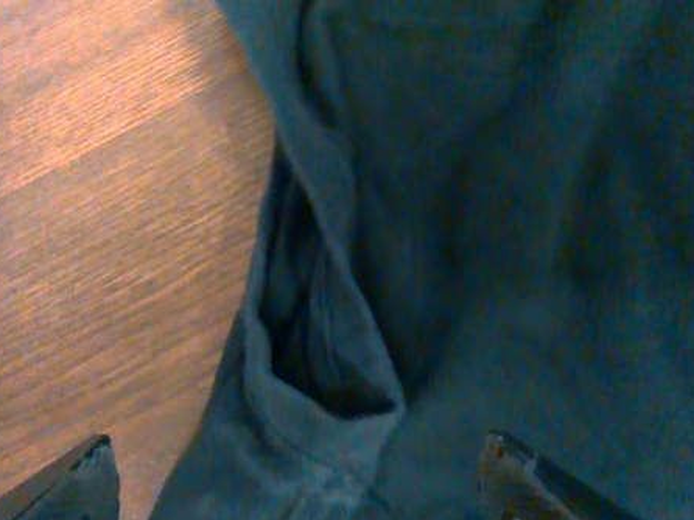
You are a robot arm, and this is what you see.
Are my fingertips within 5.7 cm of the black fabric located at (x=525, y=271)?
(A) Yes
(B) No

B

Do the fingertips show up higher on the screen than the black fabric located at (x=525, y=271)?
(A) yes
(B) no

B

